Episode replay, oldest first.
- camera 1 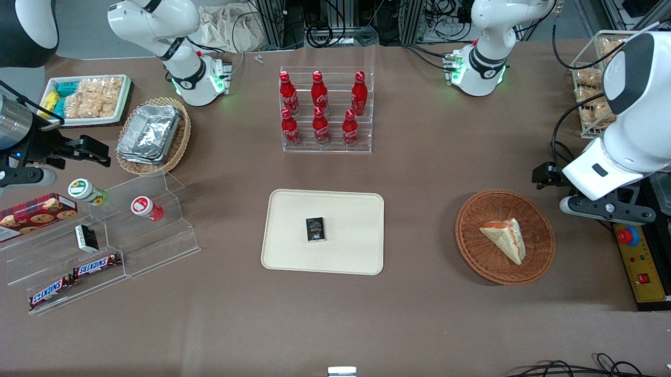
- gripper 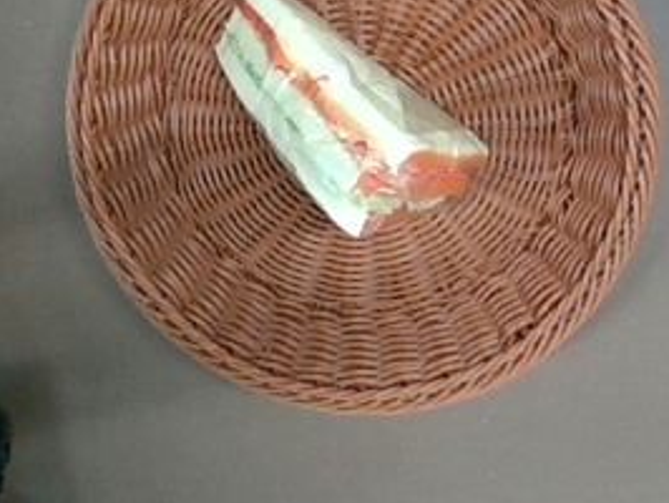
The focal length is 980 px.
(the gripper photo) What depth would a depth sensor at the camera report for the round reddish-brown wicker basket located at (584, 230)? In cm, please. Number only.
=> 48.9
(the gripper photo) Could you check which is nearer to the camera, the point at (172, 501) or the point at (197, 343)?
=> point at (197, 343)
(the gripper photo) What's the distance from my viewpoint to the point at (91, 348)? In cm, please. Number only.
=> 58.6
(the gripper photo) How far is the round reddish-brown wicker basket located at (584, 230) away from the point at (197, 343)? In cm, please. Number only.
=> 20.8
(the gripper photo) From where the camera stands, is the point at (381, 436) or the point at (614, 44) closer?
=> point at (614, 44)
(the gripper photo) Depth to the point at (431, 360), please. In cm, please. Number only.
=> 52.2
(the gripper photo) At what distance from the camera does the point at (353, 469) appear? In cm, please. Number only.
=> 58.8
